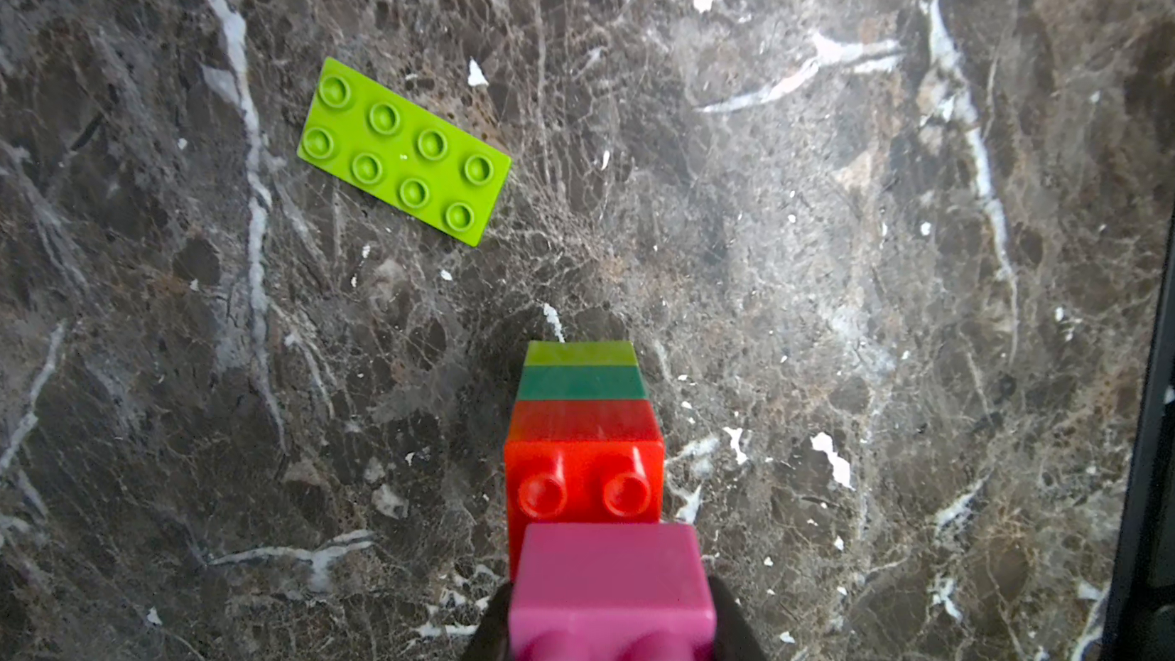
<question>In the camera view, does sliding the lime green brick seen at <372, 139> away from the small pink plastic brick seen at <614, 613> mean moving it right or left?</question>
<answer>left</answer>
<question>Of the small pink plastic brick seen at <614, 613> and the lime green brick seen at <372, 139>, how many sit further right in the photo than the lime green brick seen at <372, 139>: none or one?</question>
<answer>one</answer>
